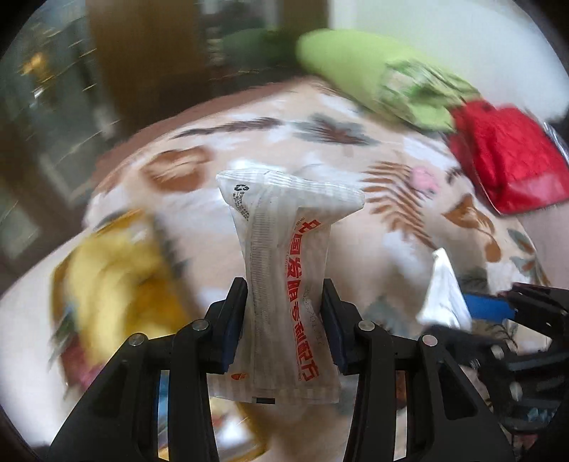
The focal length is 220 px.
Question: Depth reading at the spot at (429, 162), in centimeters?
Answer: 32.5 centimetres

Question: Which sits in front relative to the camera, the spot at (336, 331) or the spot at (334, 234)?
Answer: The spot at (336, 331)

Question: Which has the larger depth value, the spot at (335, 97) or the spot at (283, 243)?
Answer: The spot at (335, 97)

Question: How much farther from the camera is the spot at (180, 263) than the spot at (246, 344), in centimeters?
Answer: 13.6 centimetres

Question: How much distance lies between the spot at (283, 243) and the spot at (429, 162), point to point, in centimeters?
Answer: 38.3 centimetres

